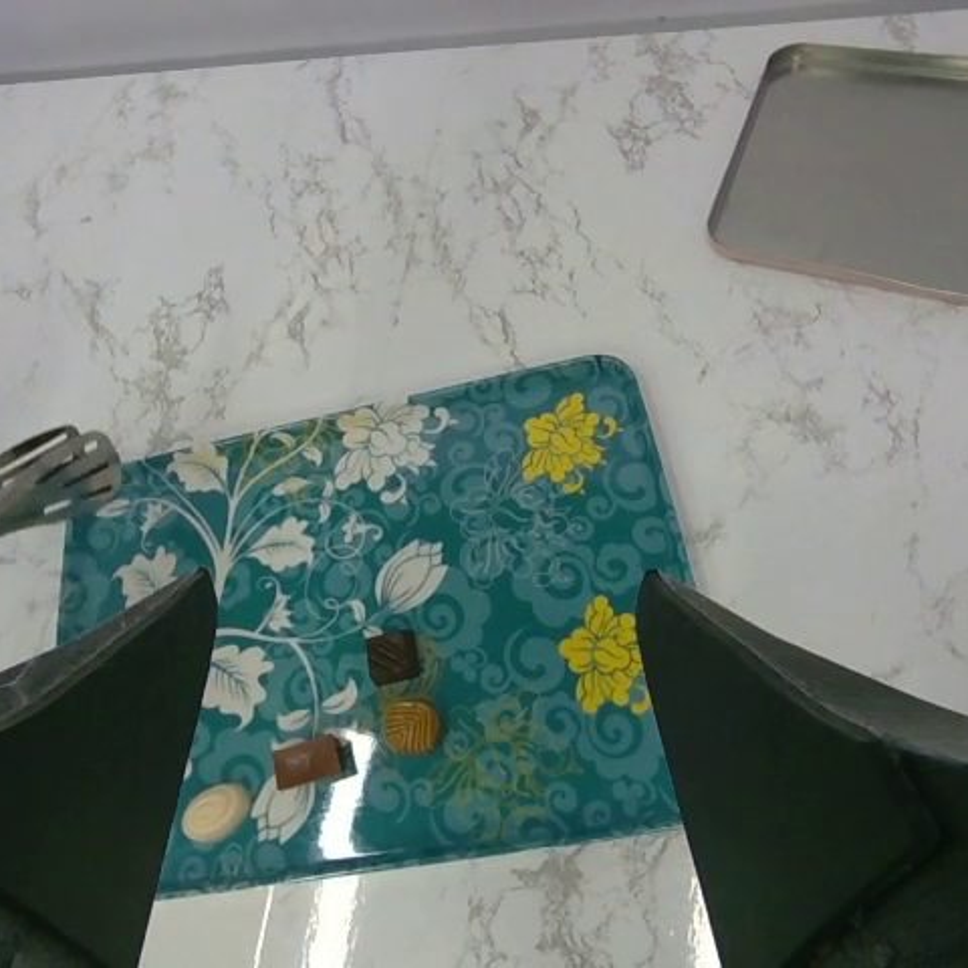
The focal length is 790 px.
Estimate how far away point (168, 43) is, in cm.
72.5
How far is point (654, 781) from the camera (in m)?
0.388
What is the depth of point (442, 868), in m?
0.398
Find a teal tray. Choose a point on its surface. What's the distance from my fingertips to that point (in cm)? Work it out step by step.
Where the fingertips would meet: pixel (421, 596), depth ≈ 14.9 cm
Teal tray: pixel (517, 533), depth ≈ 45.4 cm
Ahead = object depth - fingertip depth = 45.4 - 14.9 = 30.5 cm
Right of the fingertips ≈ 5.1 cm
Down from the fingertips ≈ 0.7 cm
Straight-line distance = sqrt(ahead^2 + right^2 + down^2) = sqrt(30.5^2 + 5.1^2 + 0.7^2) = 30.9 cm
